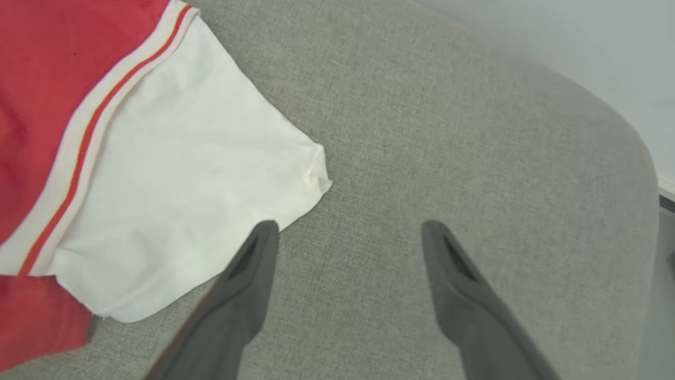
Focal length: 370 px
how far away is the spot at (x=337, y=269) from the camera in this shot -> 8.0 inches.
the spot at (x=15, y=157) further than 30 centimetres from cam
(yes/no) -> No.
